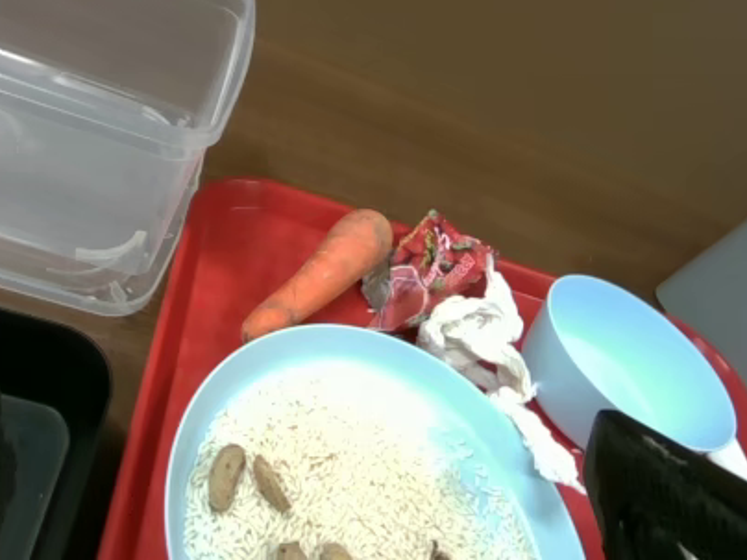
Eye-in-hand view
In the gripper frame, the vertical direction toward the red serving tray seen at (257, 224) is down.
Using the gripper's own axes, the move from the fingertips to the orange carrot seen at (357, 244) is 34 mm to the right, 89 mm down and 237 mm forward.
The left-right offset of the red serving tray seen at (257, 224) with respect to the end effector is 26 mm to the left.
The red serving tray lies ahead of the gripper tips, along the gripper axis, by 268 mm.
